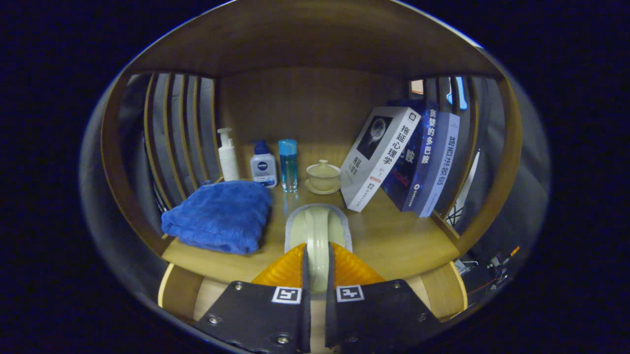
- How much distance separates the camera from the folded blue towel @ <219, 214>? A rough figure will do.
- About 21 centimeters.
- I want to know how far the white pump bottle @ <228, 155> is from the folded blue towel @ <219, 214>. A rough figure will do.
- It's about 21 centimeters.
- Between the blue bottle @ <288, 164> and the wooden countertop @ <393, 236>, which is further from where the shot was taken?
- Farther: the blue bottle
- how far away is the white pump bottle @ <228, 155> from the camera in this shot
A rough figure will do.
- Its depth is about 35 centimeters.
